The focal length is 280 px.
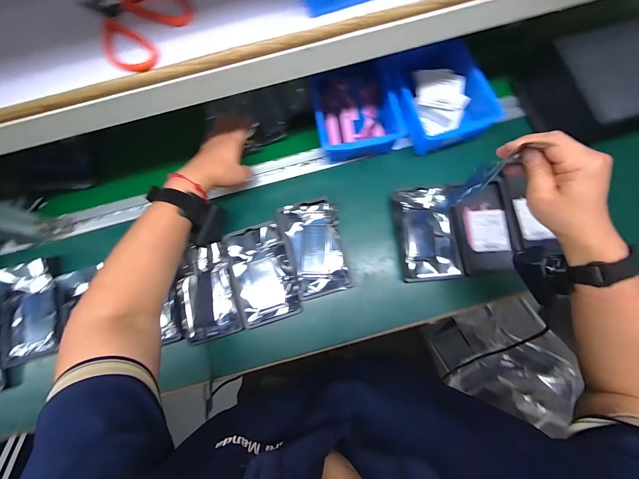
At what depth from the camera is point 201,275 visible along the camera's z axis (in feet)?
1.503

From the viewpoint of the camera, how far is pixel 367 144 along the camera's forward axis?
45.0 cm

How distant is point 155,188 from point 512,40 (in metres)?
0.612

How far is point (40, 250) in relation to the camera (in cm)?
47.3

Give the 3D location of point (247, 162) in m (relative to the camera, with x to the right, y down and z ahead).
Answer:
(-0.129, -0.137, 0.496)

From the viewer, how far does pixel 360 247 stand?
480 millimetres

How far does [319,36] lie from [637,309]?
42.4 centimetres

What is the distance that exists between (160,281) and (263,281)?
0.512 ft

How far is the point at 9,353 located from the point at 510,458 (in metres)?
0.675

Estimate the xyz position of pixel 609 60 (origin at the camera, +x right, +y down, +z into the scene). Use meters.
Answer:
(0.444, -0.274, 0.427)

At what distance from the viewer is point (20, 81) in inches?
21.35

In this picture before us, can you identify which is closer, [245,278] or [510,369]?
[245,278]

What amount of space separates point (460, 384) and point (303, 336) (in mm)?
524

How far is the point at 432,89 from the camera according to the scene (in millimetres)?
467

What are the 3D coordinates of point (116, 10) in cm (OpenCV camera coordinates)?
(-21.8, -24.5, 29.7)

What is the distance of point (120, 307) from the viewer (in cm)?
29.7

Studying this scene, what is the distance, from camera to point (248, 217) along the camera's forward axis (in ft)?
1.609

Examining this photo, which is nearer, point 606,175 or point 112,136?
point 606,175

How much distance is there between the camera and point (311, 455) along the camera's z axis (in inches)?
8.39

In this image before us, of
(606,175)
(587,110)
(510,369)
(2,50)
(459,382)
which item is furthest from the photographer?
(459,382)

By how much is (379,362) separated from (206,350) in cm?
29.7

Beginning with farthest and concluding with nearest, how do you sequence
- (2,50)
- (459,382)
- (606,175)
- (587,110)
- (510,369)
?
(459,382), (510,369), (2,50), (587,110), (606,175)

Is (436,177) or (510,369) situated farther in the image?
(510,369)
